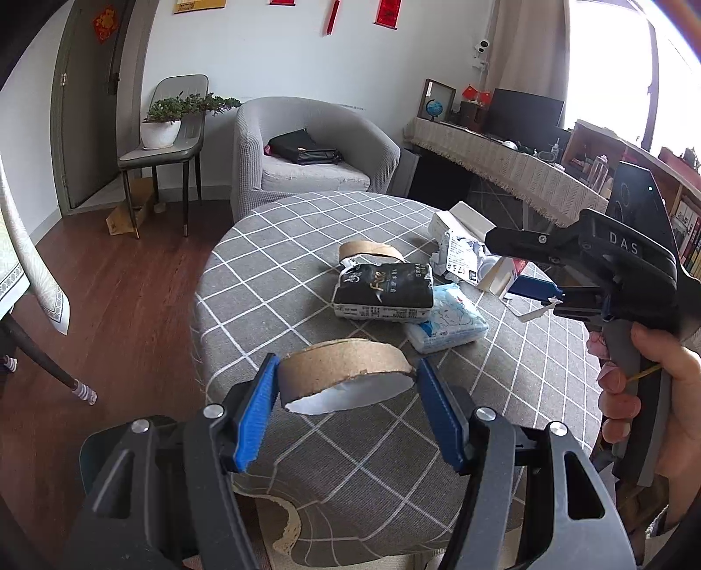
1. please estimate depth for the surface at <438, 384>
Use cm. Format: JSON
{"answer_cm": 9.2}
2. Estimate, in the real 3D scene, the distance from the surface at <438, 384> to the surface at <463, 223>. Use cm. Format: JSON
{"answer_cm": 28.0}
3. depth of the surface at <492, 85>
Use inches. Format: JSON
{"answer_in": 48.5}
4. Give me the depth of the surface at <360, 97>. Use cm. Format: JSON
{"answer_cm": 132.0}
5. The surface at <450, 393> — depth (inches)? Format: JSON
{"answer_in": 3.4}
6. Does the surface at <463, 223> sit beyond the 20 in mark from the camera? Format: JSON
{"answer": false}
